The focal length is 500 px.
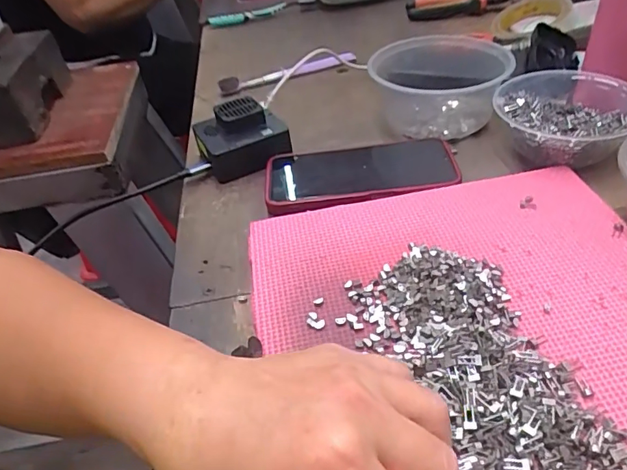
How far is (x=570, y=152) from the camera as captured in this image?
39.6cm

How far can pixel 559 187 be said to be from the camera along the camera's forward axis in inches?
15.28

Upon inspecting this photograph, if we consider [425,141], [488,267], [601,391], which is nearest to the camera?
[601,391]

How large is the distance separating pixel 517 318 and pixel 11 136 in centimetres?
64.4

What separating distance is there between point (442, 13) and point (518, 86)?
405 mm

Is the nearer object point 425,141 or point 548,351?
point 548,351

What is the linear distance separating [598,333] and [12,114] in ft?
2.221

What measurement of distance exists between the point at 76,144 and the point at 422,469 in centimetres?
60.8

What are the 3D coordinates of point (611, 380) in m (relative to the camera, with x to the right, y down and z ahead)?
(0.160, 0.078, 0.256)

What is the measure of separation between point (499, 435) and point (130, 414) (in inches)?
6.64

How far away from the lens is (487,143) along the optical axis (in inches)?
18.85

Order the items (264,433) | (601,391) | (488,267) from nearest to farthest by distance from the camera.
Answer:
(264,433), (601,391), (488,267)

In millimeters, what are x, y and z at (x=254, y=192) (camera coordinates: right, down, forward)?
(-53, -39, 453)

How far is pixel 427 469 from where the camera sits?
0.180m

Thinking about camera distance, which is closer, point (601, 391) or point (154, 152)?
point (601, 391)

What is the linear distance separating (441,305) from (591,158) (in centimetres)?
21.8

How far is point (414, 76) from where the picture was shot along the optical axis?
57.1 centimetres

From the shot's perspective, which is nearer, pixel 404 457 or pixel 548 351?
pixel 404 457

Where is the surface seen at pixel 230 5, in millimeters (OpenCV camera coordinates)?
(-184, -515, 1126)

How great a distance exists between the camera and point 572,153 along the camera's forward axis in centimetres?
39.7

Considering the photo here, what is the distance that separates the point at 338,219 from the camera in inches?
15.38

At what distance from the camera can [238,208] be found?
17.32 inches

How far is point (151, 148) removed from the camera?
0.872 m
